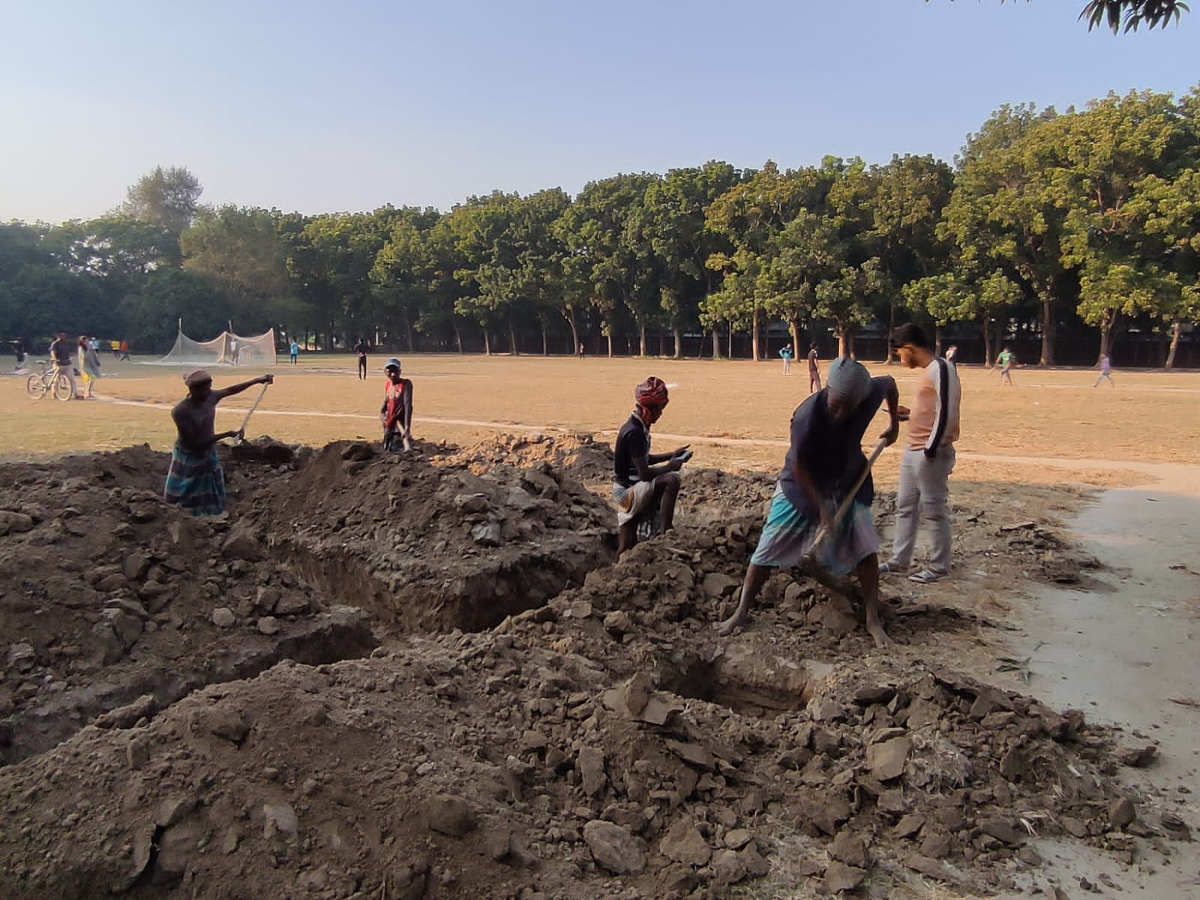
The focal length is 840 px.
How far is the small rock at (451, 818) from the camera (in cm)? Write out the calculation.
Opposite edges: (426, 816), (476, 816)
Physical size: about 15.2 cm
Apparent size = 476 - 426 = 50 px
Depth = focal length * physical size / apparent size = 840 * 15.2 / 50 = 255.4 cm
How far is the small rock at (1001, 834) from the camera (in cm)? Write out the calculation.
Opposite edges: (980, 820), (1024, 841)
Physical size: about 16.7 cm
Apparent size = sqrt((1024 - 980)^2 + (841 - 820)^2) = 49 px
Depth = focal length * physical size / apparent size = 840 * 16.7 / 49 = 286.3 cm
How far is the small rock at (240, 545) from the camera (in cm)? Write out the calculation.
Opposite edges: (220, 546), (259, 546)
Physical size: about 22.1 cm
Apparent size = 259 - 220 = 39 px
Depth = focal length * physical size / apparent size = 840 * 22.1 / 39 = 476.0 cm
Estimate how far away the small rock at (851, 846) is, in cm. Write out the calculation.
Opposite edges: (828, 849), (867, 849)
Physical size: about 13.1 cm
Apparent size = 867 - 828 = 39 px
Depth = focal length * physical size / apparent size = 840 * 13.1 / 39 = 282.2 cm
